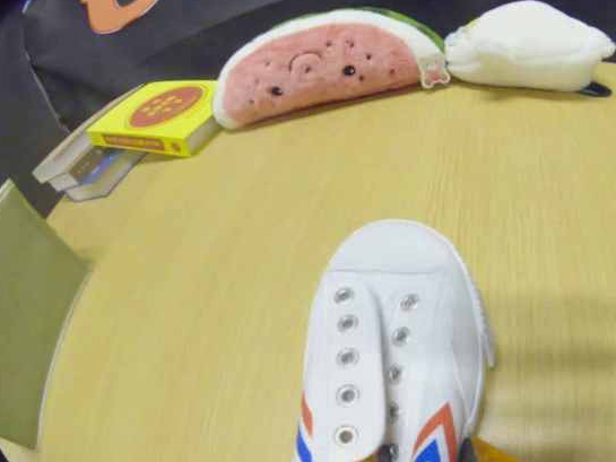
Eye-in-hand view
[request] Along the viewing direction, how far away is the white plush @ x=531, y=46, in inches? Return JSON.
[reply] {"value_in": 11}
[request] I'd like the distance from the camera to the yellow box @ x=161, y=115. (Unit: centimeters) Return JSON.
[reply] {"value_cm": 53}
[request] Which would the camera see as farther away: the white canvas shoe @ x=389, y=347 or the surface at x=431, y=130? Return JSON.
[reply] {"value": "surface at x=431, y=130"}
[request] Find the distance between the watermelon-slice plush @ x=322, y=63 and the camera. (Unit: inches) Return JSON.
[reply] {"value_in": 15}
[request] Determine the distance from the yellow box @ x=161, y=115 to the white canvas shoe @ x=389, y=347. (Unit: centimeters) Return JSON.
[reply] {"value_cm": 55}
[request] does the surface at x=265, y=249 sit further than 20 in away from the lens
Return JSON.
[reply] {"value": false}
